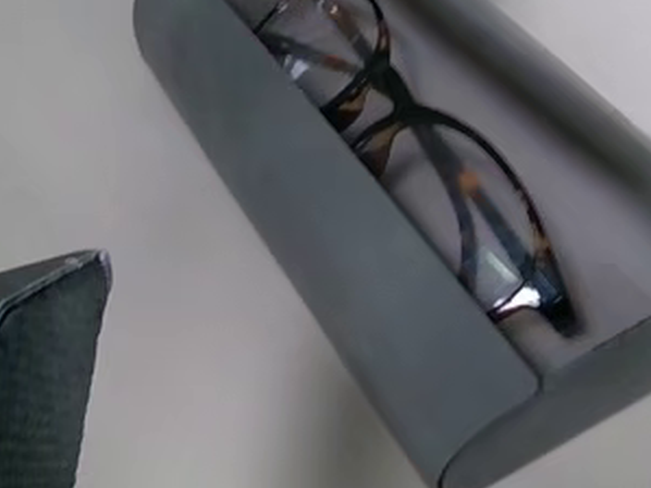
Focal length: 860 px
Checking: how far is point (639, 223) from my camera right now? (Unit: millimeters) 198 mm
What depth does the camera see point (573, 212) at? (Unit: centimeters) 20.3 cm
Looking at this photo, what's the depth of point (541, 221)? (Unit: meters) 0.194 m
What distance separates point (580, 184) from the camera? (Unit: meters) 0.209 m
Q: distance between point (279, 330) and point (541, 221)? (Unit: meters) 0.064 m
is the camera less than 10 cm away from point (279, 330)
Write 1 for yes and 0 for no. 0
